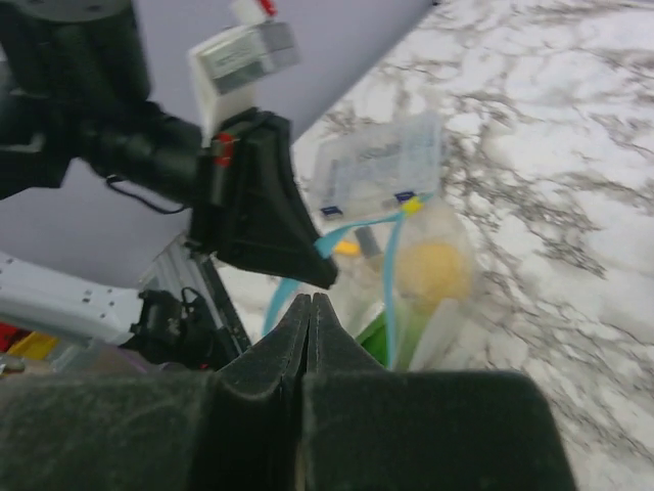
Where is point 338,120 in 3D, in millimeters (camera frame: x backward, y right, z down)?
(-742, 17, -236)

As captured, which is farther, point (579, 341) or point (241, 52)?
point (579, 341)

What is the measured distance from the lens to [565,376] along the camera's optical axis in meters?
0.378

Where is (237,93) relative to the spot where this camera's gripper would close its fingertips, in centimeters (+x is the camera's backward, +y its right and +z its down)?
(-7.8, -4.6, -10.7)

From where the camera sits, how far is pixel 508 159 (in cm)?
52.1

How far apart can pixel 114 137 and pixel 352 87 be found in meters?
0.657

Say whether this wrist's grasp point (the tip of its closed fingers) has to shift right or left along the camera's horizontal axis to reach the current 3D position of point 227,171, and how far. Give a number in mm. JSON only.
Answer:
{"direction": "left", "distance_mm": 55}

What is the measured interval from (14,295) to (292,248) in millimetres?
349

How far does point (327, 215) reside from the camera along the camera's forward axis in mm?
605

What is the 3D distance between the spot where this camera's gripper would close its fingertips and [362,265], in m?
0.406

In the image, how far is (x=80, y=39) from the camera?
0.666 feet

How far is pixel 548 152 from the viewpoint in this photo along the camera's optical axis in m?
0.495

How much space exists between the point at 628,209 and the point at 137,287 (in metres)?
0.836

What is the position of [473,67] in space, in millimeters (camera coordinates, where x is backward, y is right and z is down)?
(-630, 228, -285)

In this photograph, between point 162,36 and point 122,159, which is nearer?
point 122,159

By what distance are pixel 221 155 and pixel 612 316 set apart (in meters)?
0.385

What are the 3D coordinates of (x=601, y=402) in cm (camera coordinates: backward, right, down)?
(-35.6, 24.4, 13.9)

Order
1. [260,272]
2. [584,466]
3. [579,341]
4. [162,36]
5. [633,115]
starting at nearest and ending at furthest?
[260,272], [584,466], [579,341], [633,115], [162,36]

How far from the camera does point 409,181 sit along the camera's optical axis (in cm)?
53.5

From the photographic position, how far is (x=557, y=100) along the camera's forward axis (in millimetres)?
523

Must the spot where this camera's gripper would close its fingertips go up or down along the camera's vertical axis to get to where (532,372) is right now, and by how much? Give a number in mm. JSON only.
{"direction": "down", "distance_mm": 104}

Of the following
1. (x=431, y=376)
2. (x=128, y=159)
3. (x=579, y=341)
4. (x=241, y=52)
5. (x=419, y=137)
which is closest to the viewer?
(x=431, y=376)

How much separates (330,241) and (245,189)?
0.073m

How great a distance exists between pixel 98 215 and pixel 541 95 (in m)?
0.755

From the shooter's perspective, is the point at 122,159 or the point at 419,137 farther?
the point at 419,137

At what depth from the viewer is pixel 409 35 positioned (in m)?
0.754

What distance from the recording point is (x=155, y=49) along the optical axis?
24.66 inches
